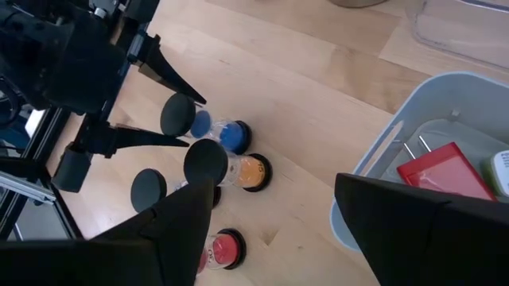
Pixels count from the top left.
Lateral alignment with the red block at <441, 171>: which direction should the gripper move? right
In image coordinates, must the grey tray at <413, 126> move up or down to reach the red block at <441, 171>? down
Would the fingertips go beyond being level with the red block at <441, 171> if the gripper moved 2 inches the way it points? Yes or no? No
